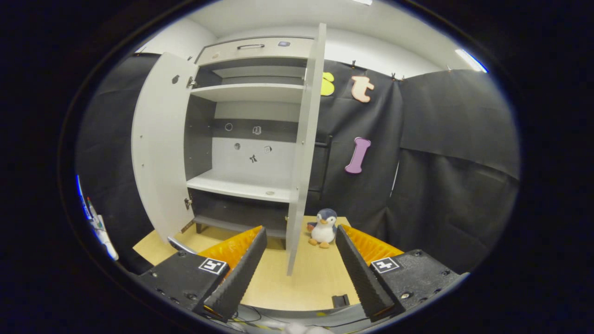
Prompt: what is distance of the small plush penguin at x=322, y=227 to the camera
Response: 742 mm

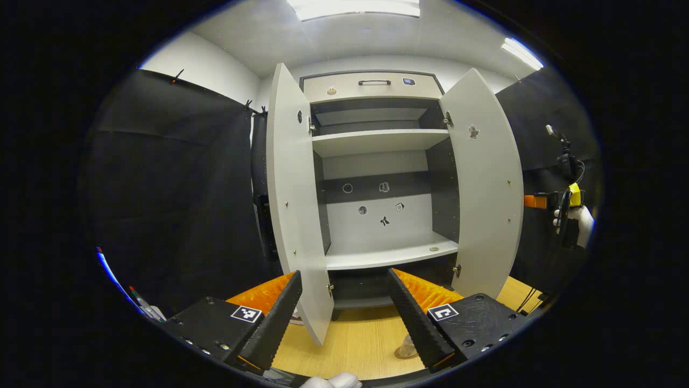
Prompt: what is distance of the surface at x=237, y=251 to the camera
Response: 827 mm

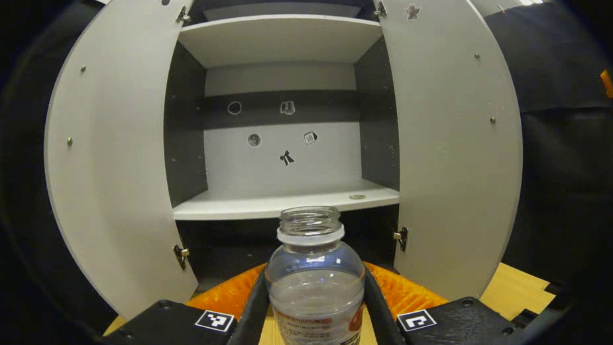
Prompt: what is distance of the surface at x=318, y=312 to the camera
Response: 86 mm

